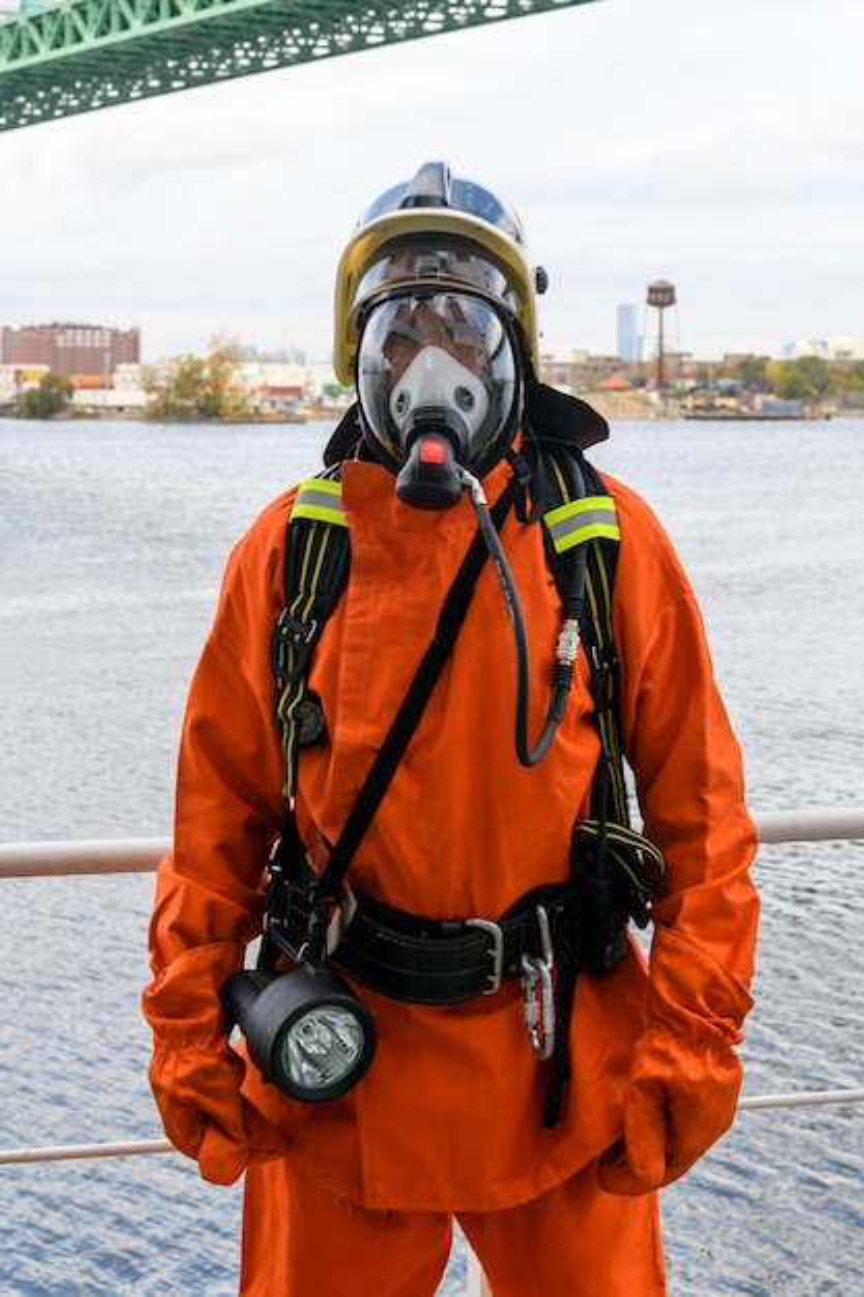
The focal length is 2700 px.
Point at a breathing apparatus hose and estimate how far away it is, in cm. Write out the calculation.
Pixel: (523, 639)
Endpoints: (465, 469), (545, 753)
Apparent size = √((545 − 465)² + (753 − 469)²) = 295 px
True size ≈ 30.8 cm
Distance from the camera = focal length × true size / apparent size = 2700 × 30.8 / 295 = 281.9 cm
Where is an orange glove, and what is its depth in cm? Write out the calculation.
Pixel: (678, 1070)
Endpoints: (647, 1192), (707, 954)
Apparent size = √((707 − 647)² + (1192 − 954)²) = 245 px
True size ≈ 25.9 cm
Distance from the camera = focal length × true size / apparent size = 2700 × 25.9 / 245 = 285.4 cm
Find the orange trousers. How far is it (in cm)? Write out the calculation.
Pixel: (419, 1244)
Endpoints: (245, 1240), (659, 1248)
Apparent size = √((659 − 245)² + (1248 − 1240)²) = 414 px
True size ≈ 45.1 cm
Distance from the camera = focal length × true size / apparent size = 2700 × 45.1 / 414 = 294.1 cm
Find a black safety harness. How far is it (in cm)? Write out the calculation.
Pixel: (595, 844)
Endpoints: (514, 458), (545, 1123)
Apparent size = √((545 − 514)² + (1123 − 458)²) = 666 px
True size ≈ 71.2 cm
Distance from the camera = focal length × true size / apparent size = 2700 × 71.2 / 666 = 288.6 cm
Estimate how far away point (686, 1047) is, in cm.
284.1
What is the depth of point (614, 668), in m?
2.89
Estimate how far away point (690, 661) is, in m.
2.87
